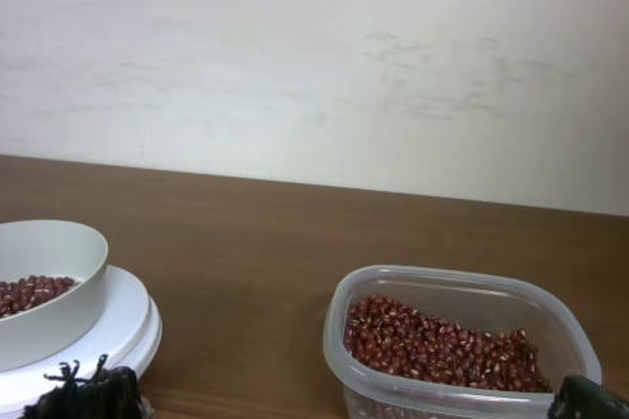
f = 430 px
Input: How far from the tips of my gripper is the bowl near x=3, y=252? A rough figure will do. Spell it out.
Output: Thirty-three centimetres.
